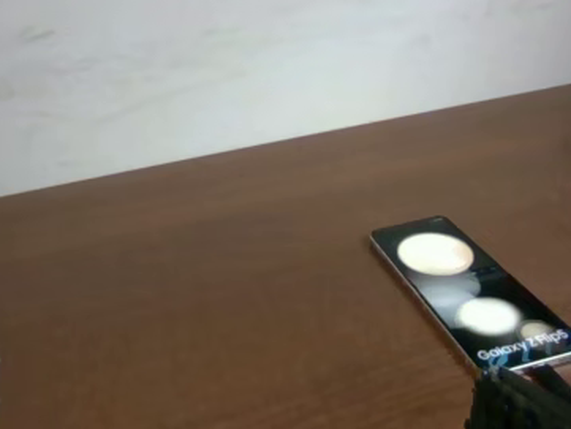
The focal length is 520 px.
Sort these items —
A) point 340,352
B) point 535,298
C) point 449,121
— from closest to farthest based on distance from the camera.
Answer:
1. point 340,352
2. point 535,298
3. point 449,121

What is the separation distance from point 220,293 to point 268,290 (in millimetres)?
37

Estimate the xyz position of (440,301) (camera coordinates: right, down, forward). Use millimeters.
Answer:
(107, 60, 366)

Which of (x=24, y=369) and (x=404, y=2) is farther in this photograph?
(x=404, y=2)

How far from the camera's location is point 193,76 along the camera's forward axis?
58.2cm

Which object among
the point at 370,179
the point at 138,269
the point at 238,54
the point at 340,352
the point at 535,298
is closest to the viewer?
the point at 340,352

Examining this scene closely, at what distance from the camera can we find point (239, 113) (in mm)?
619

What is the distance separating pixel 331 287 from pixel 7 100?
1.325ft

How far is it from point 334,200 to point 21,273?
30.1cm

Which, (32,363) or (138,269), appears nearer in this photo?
(32,363)

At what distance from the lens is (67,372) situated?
335 mm

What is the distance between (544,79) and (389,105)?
0.762ft

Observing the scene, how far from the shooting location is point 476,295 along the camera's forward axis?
0.37 meters

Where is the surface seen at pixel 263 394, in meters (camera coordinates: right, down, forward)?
(-0.014, 0.109, 0.312)

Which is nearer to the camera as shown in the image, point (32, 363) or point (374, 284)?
point (32, 363)

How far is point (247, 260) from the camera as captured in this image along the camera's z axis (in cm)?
43.6

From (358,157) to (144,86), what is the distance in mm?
256

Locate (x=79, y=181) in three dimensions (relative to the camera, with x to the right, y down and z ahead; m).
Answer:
(-0.246, -0.040, 0.597)

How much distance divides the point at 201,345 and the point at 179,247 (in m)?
0.13

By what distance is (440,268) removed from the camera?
398mm

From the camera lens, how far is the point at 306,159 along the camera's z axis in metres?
0.60

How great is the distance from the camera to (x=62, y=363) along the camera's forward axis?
13.56 inches

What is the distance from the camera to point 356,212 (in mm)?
491
